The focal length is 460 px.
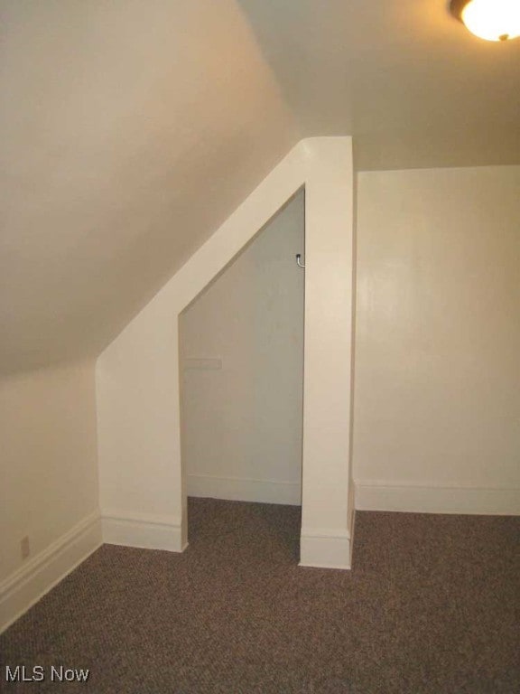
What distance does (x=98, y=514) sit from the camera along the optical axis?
270 cm

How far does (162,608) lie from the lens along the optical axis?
2121 mm

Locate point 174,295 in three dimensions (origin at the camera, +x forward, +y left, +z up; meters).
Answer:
(2.55, 0.47, 0.28)

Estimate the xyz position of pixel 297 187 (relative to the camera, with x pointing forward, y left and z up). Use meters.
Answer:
(2.42, -0.20, 0.84)

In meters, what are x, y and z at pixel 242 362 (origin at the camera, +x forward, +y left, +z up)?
(3.30, 0.13, -0.11)

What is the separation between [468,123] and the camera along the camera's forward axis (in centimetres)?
225

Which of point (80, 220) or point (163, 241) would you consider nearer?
point (80, 220)

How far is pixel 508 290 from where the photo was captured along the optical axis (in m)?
3.05

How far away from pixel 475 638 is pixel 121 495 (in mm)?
1918

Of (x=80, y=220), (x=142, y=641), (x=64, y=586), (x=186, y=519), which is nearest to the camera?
(x=80, y=220)

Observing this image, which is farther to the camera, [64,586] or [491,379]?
[491,379]

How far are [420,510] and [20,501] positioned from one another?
2469 mm

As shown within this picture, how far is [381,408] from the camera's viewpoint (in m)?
3.18

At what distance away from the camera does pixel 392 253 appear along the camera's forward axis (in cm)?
311

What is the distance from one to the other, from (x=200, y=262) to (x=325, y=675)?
76.8 inches

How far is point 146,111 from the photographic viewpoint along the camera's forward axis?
1.39 m

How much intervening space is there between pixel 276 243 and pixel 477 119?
1.39 metres

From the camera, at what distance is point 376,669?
1762mm

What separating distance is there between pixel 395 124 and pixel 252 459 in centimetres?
231

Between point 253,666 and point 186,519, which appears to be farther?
point 186,519

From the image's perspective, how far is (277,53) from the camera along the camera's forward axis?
1614mm

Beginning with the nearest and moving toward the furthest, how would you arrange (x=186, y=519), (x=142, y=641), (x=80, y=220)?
(x=80, y=220), (x=142, y=641), (x=186, y=519)

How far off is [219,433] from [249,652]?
1659 millimetres
